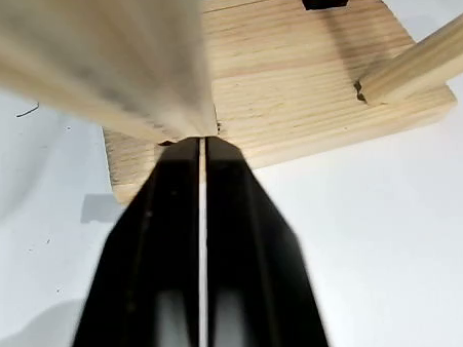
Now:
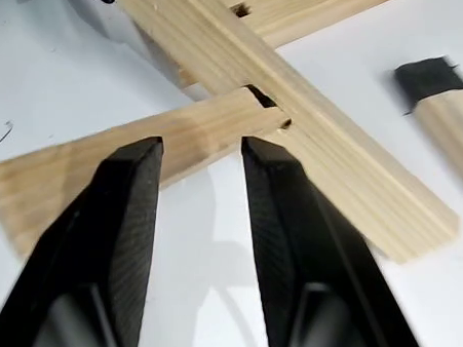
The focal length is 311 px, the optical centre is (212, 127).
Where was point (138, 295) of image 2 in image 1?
on the gripper
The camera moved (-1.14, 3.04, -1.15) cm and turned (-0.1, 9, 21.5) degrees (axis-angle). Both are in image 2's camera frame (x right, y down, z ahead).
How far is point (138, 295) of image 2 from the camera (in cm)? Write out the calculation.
Match in image 1: it moves with the camera, so can't triangulate
Depth ≈ 7.0 cm
